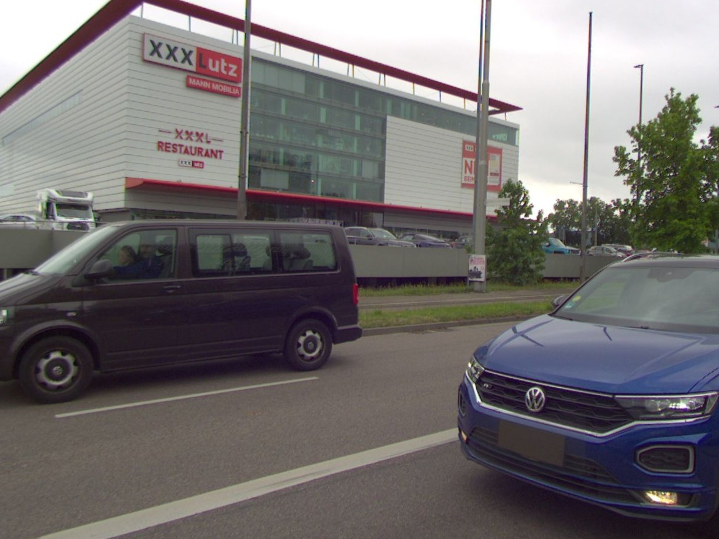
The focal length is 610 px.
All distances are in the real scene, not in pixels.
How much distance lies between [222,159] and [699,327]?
7777 cm

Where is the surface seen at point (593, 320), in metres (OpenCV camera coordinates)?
(1.68, 0.35, 4.28)

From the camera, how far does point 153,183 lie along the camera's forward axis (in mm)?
66526

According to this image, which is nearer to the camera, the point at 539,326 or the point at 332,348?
the point at 539,326

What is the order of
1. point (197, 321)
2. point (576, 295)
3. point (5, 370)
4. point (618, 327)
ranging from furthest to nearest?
point (197, 321), point (5, 370), point (576, 295), point (618, 327)

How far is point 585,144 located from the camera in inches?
994

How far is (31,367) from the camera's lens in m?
6.29

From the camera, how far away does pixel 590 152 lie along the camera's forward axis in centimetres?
2525

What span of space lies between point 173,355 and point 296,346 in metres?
1.58

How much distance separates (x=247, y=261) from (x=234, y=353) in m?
1.13

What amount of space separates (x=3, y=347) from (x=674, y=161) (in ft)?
113

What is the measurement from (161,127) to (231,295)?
70.6 m

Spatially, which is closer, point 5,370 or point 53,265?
point 5,370

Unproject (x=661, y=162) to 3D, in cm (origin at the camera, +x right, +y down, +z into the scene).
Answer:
(1654, -562, 3232)

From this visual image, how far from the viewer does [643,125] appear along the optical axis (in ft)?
110

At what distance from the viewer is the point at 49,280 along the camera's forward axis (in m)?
6.44

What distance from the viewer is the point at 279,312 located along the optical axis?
776 centimetres

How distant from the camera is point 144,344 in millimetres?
6909

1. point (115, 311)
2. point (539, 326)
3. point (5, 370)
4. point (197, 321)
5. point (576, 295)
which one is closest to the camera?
point (539, 326)

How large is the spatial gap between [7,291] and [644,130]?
34623 mm

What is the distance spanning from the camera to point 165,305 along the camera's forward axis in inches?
276

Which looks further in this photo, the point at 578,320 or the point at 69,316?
the point at 69,316

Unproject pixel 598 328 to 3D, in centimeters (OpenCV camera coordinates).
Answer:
(158, 37, 395)
